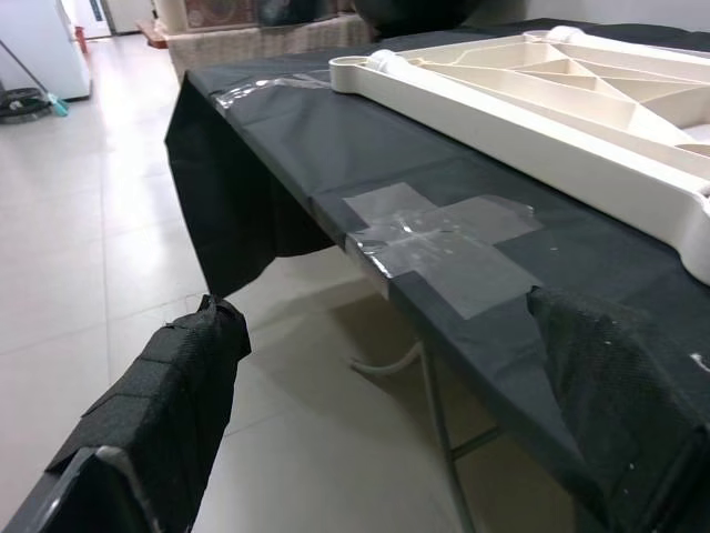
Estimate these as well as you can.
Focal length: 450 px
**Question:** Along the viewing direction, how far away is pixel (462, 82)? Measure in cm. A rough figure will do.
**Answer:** The distance between the lens and pixel (462, 82) is 49 centimetres.

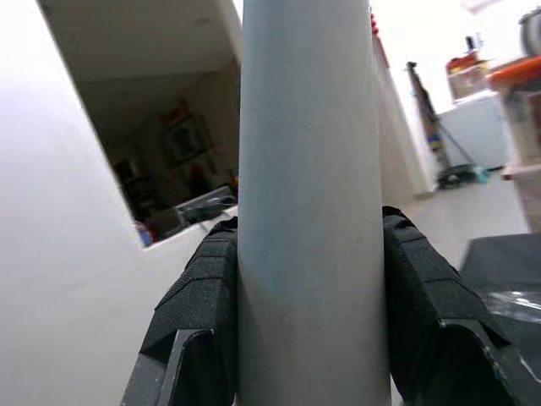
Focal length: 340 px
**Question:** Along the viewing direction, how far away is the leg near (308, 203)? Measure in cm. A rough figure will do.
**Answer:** The distance between the lens and the leg near (308, 203) is 7 centimetres.

